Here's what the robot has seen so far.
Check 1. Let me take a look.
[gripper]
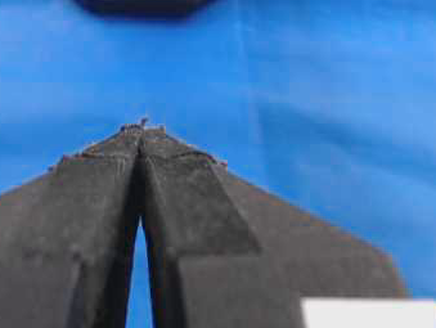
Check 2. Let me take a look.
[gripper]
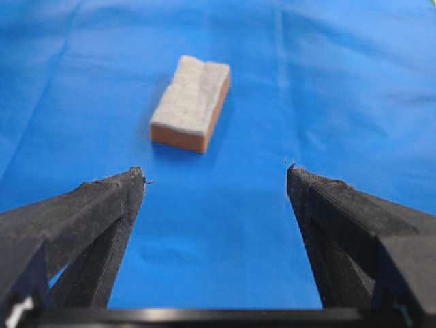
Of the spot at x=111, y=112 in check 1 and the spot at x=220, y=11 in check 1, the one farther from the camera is the spot at x=220, y=11 in check 1.
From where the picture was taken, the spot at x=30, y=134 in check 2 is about 42.8 centimetres away.
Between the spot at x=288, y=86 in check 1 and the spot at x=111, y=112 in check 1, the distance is 14.4 centimetres.
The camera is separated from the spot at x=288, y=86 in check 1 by 65.4 centimetres.
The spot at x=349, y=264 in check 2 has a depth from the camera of 13.0 centimetres.
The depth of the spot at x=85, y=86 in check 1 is 63.4 centimetres.
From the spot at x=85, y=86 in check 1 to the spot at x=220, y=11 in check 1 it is 16.3 centimetres.
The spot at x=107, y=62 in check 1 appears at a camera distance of 66.0 centimetres.
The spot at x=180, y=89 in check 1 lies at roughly 64.0 centimetres from the camera.
